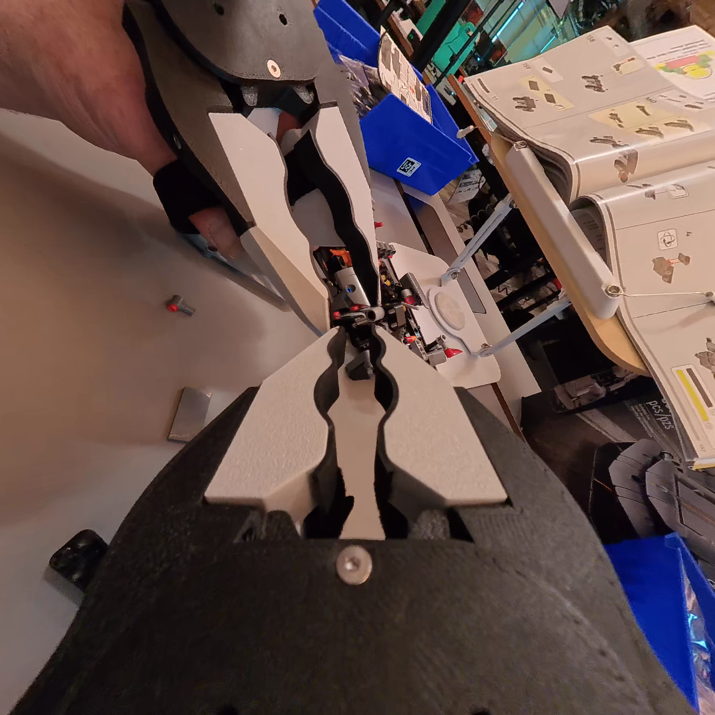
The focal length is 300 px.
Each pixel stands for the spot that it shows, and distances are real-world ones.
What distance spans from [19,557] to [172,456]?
0.201ft

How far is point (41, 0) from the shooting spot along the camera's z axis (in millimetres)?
114

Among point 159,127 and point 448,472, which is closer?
point 448,472

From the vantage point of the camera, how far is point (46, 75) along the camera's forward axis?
123 mm

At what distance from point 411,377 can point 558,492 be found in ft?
0.157

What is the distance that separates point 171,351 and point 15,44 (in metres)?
0.140

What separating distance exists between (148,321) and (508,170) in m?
0.383

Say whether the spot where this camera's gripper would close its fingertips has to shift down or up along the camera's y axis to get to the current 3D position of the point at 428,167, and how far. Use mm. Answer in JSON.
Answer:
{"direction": "up", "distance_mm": 333}

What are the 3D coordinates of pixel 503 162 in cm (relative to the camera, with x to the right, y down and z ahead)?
(16.6, -22.2, 34.2)

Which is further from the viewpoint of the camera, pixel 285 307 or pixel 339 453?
pixel 285 307

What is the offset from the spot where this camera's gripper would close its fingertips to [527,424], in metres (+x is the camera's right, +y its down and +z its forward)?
(0.241, 0.110, 0.273)

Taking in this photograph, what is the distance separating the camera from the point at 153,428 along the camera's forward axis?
0.541 feet

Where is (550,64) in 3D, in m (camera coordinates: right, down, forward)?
(0.243, -0.370, 0.379)

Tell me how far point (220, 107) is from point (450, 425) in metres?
0.141

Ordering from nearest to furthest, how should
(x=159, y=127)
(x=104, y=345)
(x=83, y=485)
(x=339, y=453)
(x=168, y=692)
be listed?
(x=168, y=692)
(x=159, y=127)
(x=83, y=485)
(x=104, y=345)
(x=339, y=453)

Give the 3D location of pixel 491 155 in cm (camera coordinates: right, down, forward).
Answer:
(15.8, -23.9, 35.4)

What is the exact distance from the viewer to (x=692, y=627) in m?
0.301

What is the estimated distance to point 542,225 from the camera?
30.3 centimetres

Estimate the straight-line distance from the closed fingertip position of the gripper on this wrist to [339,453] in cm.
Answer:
11.8

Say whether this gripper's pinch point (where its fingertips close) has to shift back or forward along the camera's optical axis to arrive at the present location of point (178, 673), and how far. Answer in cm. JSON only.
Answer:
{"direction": "back", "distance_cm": 11.4}

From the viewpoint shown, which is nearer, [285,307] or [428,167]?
[285,307]

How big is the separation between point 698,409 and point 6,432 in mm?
423

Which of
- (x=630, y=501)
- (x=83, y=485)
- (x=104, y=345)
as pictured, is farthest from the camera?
(x=630, y=501)

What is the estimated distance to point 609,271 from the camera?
256 mm

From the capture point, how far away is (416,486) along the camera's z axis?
2.63 inches

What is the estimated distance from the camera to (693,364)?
0.780 feet

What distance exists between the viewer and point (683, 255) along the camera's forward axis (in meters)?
0.258
